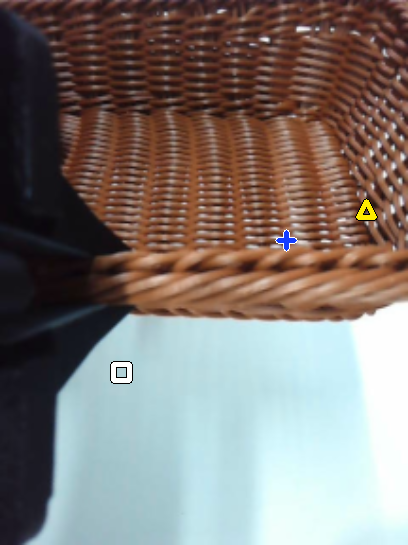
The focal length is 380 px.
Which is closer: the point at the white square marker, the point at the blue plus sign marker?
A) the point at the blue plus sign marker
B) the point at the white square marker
A
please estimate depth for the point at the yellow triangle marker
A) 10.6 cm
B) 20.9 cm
B
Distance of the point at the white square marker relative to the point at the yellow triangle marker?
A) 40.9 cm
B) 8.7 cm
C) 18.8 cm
C
